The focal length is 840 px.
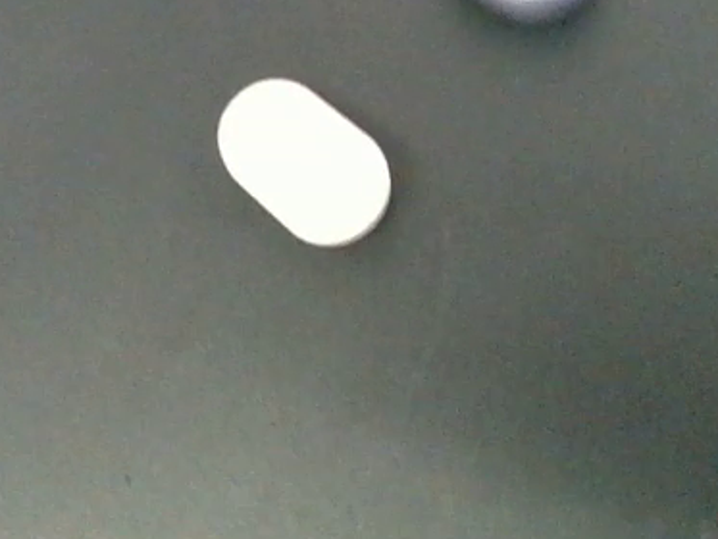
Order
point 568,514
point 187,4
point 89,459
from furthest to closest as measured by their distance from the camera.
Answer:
point 187,4 → point 89,459 → point 568,514

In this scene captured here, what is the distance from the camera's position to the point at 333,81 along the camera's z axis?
0.311 meters

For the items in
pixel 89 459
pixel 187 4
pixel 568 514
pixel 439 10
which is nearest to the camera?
pixel 568 514

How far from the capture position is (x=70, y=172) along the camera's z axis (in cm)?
31.9

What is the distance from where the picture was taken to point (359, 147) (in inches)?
11.08

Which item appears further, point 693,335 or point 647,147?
point 647,147

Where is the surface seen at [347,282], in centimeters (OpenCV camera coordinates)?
(-0.4, 0.4, 28.1)

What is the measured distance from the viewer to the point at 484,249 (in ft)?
0.908

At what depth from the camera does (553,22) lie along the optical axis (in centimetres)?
30.1

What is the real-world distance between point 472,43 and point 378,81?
0.121 feet

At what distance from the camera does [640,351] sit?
0.257 metres

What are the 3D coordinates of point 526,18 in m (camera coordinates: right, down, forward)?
(0.058, -0.089, 0.294)

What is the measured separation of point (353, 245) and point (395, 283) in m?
0.020

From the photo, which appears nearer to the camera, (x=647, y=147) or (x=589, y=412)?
(x=589, y=412)

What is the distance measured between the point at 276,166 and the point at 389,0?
87mm

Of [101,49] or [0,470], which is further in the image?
[101,49]

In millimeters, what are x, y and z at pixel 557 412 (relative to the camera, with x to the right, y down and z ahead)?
(57, 41, 255)

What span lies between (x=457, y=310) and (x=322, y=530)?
79 millimetres

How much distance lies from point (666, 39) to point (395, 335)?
13.9cm

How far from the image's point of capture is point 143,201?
1.011 ft

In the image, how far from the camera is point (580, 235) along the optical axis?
273 mm

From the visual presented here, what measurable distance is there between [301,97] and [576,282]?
0.111 metres

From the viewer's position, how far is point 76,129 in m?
0.326
